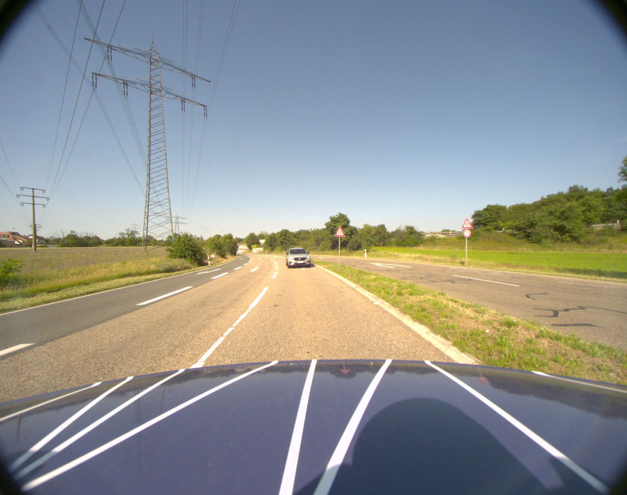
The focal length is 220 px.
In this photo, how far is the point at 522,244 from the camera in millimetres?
42494

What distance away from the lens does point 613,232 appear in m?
37.4

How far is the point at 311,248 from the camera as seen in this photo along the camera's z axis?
60965mm

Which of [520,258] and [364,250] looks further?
[364,250]

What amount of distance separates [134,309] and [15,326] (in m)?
2.26

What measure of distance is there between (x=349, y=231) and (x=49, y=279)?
40.1 m

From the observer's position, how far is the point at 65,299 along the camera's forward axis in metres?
8.15

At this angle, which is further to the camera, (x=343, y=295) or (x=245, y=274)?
(x=245, y=274)

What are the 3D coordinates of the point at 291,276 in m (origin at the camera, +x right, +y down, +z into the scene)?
(-1.40, 1.58, 13.02)

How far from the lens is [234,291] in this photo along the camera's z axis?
8866 mm

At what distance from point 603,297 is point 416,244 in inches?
2243

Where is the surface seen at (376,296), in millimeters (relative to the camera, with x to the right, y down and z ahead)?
(1818, 1387, 6510)

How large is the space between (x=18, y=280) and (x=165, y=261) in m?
11.3

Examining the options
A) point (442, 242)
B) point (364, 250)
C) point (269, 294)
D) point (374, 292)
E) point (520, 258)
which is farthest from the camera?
point (442, 242)

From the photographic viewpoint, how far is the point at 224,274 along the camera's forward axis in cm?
1584

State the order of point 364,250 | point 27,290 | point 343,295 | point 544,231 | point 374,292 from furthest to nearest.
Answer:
point 544,231, point 364,250, point 27,290, point 343,295, point 374,292

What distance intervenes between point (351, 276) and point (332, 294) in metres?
3.54

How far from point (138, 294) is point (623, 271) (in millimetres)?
27731

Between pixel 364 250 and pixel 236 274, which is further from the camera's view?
pixel 364 250

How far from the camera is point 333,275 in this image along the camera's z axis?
12382mm

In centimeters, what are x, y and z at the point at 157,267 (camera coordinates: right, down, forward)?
(-1271, 143, 1776)

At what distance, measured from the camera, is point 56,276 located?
491 inches

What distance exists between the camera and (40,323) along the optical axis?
216 inches
